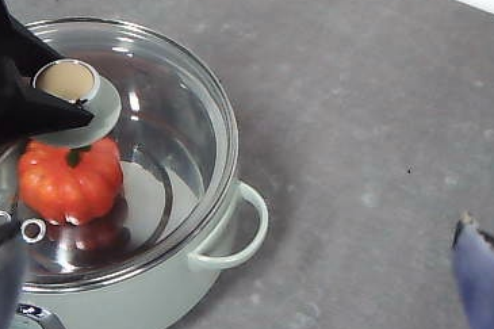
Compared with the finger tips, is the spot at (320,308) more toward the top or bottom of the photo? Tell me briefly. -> The spot at (320,308) is nearer the bottom of the photo than the finger tips.
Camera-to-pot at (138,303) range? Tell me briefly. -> The depth of the pot at (138,303) is 0.419m.
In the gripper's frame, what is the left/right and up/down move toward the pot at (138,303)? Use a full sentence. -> In the wrist camera view, aligning the jaws with the pot at (138,303) takes a move of 0.070m to the left and 0.198m down.
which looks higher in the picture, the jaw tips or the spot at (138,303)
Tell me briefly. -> In the picture, the jaw tips appear higher than the spot at (138,303).
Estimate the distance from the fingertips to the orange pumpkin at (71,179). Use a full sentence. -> The Euclidean distance from the gripper fingertips to the orange pumpkin at (71,179) is 0.355m.
